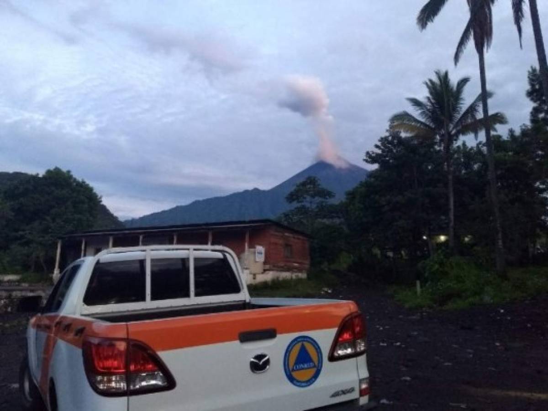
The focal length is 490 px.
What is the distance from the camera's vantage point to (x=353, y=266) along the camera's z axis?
31859 millimetres

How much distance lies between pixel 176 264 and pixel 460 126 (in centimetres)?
2602

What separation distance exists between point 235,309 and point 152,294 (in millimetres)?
768

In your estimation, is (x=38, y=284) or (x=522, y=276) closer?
(x=522, y=276)

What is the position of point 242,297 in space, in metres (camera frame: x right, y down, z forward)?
(-0.30, 0.88, 4.66)

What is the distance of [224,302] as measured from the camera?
4570 mm

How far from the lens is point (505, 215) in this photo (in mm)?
26062

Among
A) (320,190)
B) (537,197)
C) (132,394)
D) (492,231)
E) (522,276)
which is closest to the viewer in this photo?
(132,394)

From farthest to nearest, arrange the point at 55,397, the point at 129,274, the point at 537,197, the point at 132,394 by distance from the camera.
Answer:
the point at 537,197, the point at 129,274, the point at 55,397, the point at 132,394

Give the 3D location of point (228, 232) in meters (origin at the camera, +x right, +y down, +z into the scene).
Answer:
(-2.49, 1.49, 26.86)

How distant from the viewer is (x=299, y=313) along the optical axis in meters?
3.10

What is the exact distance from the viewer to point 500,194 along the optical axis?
93.0 ft

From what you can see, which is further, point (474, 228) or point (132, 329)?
point (474, 228)

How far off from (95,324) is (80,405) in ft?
1.46

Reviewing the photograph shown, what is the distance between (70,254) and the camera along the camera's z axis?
32.9 m

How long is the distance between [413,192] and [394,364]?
23.2m

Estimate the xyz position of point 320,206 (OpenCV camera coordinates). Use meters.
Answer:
(3.62, 0.09, 38.22)

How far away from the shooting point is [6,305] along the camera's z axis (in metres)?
19.2

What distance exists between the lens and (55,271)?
2958 cm

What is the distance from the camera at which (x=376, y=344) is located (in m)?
9.84

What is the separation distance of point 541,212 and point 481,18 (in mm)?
14300

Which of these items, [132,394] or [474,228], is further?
[474,228]

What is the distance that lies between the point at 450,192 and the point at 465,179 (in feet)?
14.4
